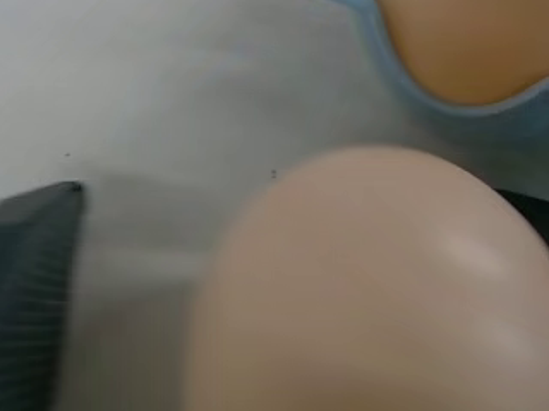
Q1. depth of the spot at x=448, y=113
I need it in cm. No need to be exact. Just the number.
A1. 10

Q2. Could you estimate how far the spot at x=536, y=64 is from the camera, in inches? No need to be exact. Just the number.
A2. 4

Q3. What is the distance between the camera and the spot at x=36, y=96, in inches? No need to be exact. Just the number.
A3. 5

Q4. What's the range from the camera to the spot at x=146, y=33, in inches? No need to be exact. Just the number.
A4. 5

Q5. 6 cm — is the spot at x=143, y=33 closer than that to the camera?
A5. No.

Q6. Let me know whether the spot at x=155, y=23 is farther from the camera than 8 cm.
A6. Yes.

